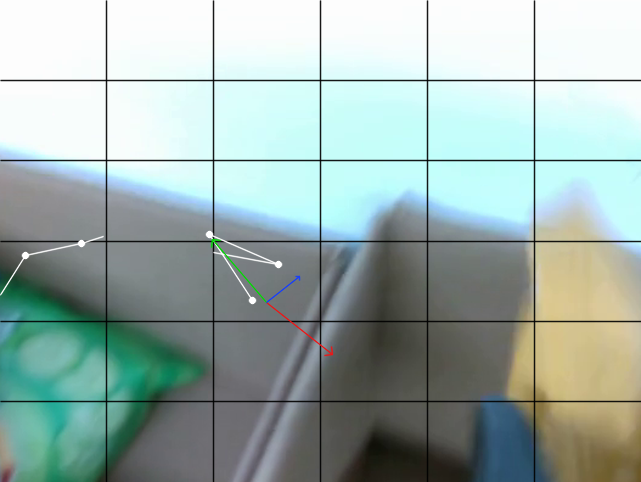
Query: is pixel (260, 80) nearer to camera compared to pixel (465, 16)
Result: no
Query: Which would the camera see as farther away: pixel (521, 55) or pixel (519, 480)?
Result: pixel (521, 55)
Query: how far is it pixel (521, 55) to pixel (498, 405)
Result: 20 centimeters
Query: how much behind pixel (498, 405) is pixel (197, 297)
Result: 29 centimeters
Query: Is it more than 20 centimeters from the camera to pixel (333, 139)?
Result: yes
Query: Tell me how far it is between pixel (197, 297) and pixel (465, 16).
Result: 21 centimeters
